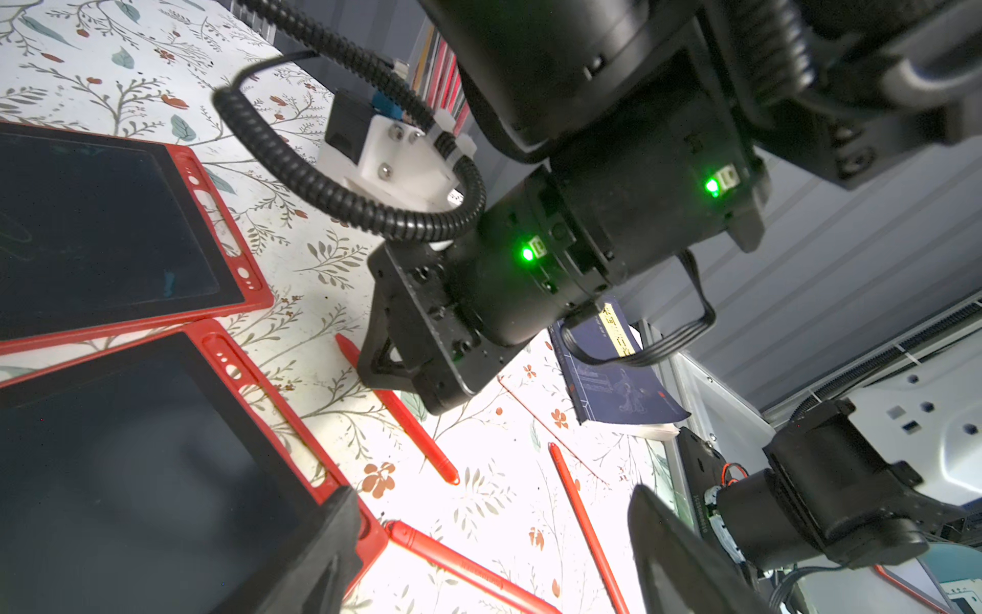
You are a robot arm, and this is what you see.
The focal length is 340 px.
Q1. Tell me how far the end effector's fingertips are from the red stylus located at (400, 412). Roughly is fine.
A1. The fingertips are 13 centimetres from the red stylus located at (400, 412).

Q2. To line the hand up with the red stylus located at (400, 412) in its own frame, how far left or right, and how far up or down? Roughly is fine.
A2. To line the gripper up with the red stylus located at (400, 412) in its own frame, it should move 5 centimetres to the left and 6 centimetres down.

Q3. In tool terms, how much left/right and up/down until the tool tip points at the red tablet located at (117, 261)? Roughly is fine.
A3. 19 centimetres to the left and 3 centimetres up should do it.

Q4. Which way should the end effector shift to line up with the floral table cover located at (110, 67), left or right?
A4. The floral table cover located at (110, 67)? left.

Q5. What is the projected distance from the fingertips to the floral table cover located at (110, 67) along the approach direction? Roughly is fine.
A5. Approx. 25 centimetres.

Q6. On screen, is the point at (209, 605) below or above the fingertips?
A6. The point at (209, 605) appears below the fingertips in the 2D image.

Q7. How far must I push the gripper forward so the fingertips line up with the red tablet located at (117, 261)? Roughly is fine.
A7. 10 centimetres along the approach axis.

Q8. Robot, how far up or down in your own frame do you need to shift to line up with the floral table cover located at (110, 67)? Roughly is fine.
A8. Offset is 12 centimetres up.

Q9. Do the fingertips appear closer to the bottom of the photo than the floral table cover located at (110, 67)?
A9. Yes.

